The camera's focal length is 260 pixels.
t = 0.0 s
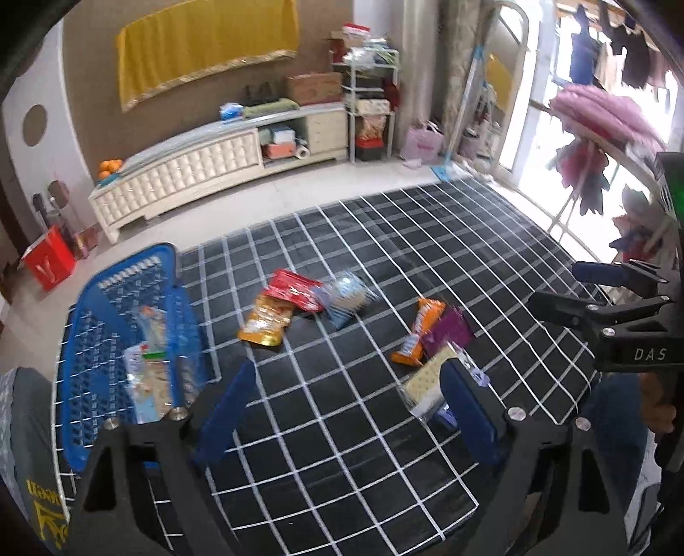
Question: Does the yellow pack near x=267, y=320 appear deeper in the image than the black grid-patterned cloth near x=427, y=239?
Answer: no

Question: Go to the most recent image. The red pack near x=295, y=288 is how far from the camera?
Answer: ~0.374 meters

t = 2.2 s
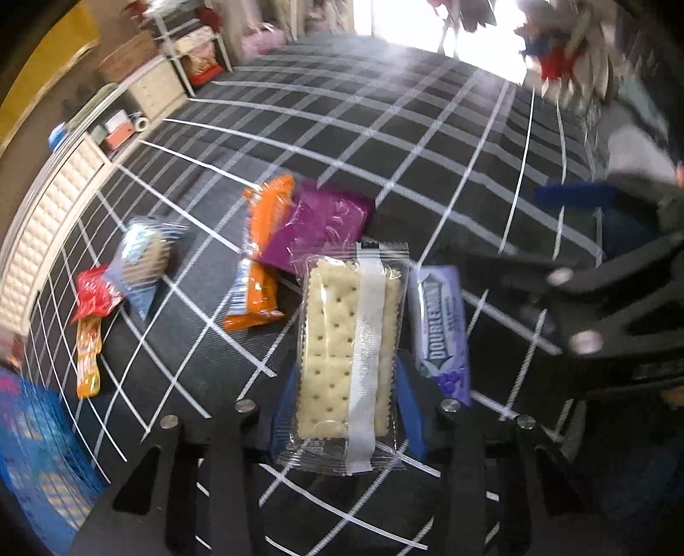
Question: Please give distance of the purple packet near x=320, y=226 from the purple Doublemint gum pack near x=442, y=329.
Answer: ~0.087 meters

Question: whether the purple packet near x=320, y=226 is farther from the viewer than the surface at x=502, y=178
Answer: no

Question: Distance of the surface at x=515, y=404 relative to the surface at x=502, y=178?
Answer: ~0.177 meters

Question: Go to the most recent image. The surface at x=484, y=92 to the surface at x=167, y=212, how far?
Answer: ~0.397 meters

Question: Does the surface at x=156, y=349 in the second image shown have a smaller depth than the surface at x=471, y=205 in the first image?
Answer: yes

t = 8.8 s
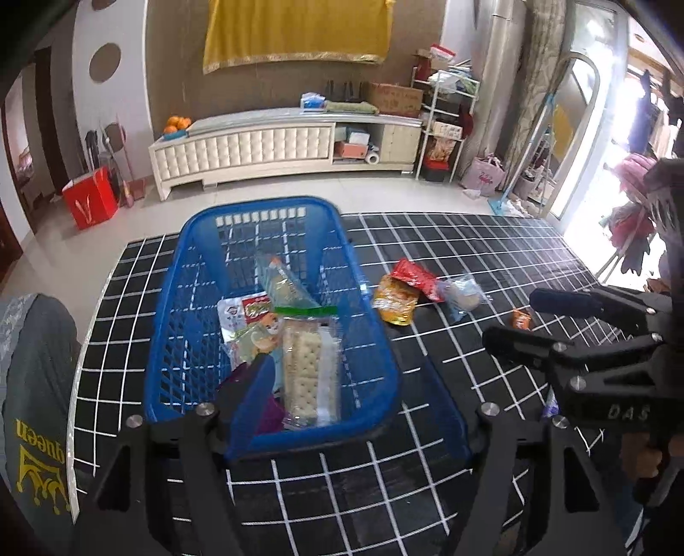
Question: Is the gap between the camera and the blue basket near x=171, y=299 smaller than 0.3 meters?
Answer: yes

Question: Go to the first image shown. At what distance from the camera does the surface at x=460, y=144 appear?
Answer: ~1.763 meters

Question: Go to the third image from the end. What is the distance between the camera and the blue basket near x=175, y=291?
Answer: ~0.224 meters

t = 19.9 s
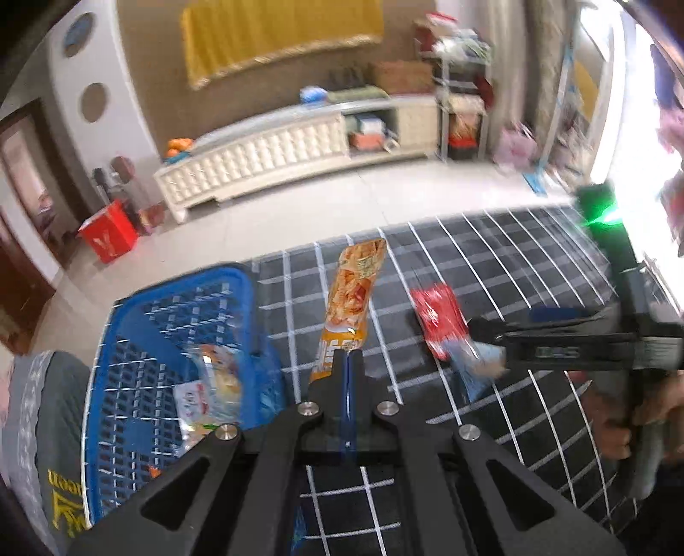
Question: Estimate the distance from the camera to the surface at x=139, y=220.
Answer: ~1.434 meters

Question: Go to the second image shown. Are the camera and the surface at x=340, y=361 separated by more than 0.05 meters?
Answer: yes

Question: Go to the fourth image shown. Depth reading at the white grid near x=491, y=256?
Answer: ~0.347 meters

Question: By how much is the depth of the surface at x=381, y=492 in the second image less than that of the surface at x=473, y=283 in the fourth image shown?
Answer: 0.210 meters

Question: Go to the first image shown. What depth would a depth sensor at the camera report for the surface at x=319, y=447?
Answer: ~0.242 meters

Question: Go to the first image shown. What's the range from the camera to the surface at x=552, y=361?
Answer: ~0.290 meters

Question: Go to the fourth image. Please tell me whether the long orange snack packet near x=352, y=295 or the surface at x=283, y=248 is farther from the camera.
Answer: the surface at x=283, y=248

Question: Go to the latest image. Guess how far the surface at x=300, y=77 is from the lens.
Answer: ~1.216 meters

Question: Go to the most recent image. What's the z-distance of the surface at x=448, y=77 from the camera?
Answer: ~1.030 meters

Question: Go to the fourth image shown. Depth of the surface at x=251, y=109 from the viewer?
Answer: ~1.310 meters

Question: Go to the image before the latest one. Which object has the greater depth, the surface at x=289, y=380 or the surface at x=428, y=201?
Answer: the surface at x=428, y=201

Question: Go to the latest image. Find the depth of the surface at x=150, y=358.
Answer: ~0.221 meters

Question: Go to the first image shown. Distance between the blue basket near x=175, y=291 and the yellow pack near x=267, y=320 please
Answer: ~0.139 meters

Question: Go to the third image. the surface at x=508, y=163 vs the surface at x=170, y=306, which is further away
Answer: the surface at x=508, y=163

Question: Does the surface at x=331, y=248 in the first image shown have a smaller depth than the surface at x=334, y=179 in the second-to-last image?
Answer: yes

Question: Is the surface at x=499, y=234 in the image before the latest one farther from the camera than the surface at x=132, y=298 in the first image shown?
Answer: yes

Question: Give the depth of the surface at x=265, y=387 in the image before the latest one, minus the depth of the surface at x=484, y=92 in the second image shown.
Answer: -0.138 meters

